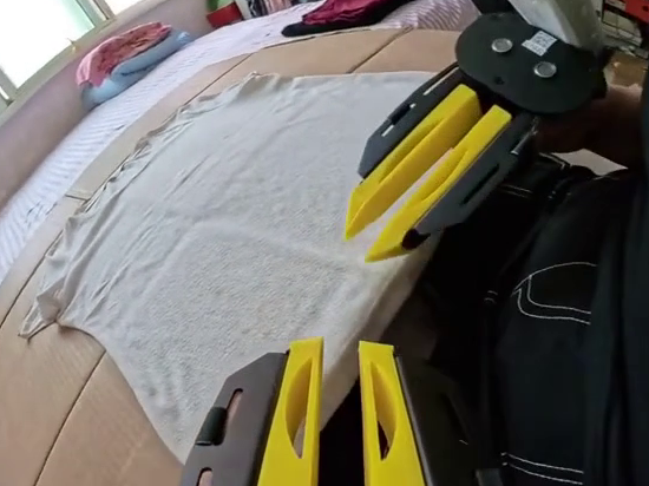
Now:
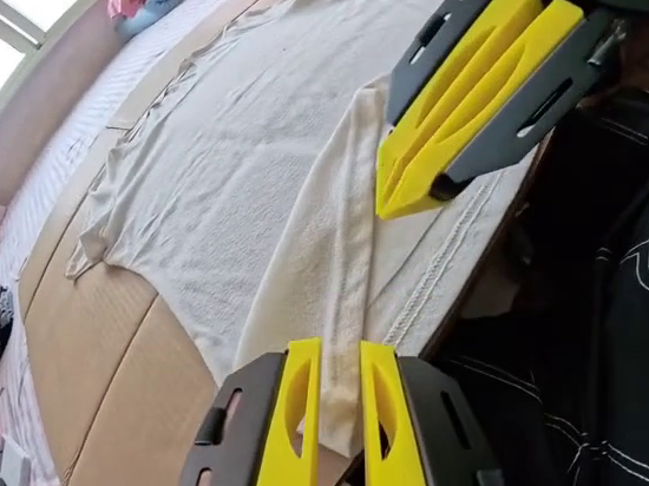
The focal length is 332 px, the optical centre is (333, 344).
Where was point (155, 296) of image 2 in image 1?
[102, 354]
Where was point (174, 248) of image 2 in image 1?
[120, 311]
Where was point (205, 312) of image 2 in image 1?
[146, 366]
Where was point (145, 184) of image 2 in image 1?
[98, 253]
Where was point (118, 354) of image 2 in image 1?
[67, 407]
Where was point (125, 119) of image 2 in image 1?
[83, 189]
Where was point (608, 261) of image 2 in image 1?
[494, 301]
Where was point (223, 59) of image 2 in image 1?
[174, 141]
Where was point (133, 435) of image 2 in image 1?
[79, 481]
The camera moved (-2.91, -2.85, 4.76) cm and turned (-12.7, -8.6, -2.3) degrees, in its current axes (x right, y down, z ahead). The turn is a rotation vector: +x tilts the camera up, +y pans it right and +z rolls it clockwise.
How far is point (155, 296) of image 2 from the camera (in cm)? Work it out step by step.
In image 1: (102, 354)
Lens distortion: too large to triangulate
Depth ≈ 37.0 cm
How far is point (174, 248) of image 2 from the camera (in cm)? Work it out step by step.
In image 1: (120, 311)
Lens distortion: too large to triangulate
Depth ≈ 37.2 cm
